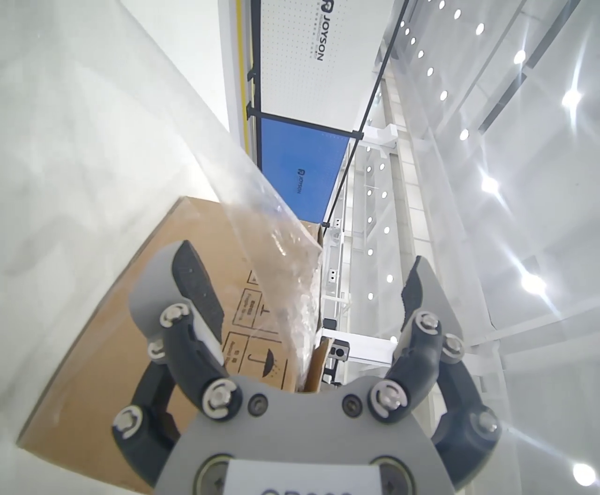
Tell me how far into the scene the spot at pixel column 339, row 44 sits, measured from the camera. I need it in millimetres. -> 1681
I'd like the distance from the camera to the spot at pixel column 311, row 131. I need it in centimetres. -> 225.7
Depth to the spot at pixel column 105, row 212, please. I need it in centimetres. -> 15.8
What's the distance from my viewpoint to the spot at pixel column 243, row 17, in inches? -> 61.7
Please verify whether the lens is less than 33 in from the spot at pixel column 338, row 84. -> no
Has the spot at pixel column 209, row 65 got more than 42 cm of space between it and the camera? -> no
